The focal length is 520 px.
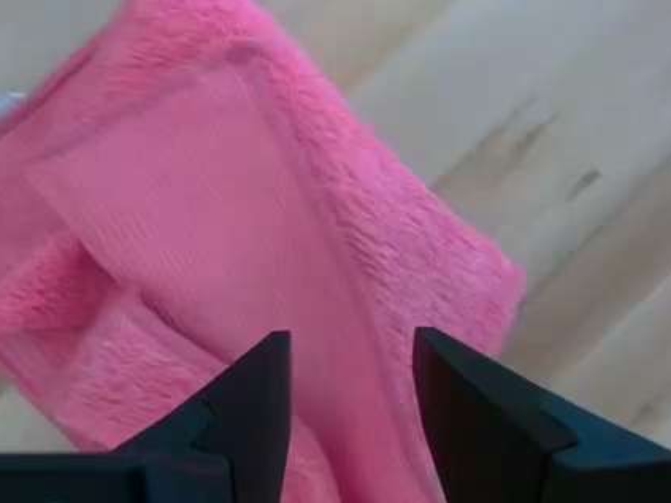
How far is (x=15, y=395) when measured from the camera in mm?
159

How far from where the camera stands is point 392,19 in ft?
0.584

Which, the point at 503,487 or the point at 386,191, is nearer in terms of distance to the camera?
the point at 503,487

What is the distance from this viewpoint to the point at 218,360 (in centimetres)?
14.7

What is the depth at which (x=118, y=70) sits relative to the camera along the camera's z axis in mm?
141

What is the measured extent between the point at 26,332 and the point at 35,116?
0.066 m

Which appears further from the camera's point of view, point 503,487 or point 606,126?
point 606,126

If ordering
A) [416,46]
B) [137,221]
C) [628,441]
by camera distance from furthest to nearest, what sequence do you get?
1. [416,46]
2. [137,221]
3. [628,441]

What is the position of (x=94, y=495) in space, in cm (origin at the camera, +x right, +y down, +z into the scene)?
(-1.7, 1.7, 3.4)

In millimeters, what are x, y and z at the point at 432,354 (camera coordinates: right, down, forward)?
(17, 19, 94)

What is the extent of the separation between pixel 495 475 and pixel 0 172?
0.508ft

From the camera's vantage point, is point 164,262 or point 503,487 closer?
point 503,487

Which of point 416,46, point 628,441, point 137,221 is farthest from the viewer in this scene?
point 416,46

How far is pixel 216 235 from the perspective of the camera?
0.466 feet

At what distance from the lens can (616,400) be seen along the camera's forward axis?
0.200 m

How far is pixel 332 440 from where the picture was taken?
15.4cm

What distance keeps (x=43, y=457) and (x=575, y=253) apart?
19.4cm

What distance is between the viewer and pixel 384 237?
151 millimetres

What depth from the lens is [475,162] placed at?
0.609 feet

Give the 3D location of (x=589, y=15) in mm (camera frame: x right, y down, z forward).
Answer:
(91, -85, 192)

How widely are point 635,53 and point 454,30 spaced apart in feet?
0.230

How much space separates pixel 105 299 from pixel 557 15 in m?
0.182

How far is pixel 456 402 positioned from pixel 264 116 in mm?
93
